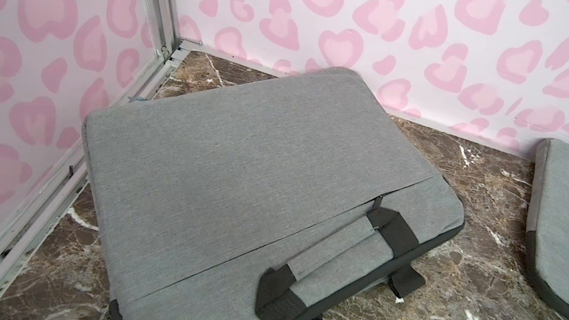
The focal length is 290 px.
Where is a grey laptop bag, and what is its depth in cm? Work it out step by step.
Location: (270, 200)
Opposite edges: (103, 251), (455, 193)
Size in pixels = √((455 - 103)² + (251 - 193)²) = 357 px
Real size ≈ 39.9 cm
Depth = focal length × real size / size in pixels = 290 × 39.9 / 357 = 32.4 cm
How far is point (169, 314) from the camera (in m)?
0.24
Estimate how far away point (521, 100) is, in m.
0.49
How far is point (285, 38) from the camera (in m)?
0.49
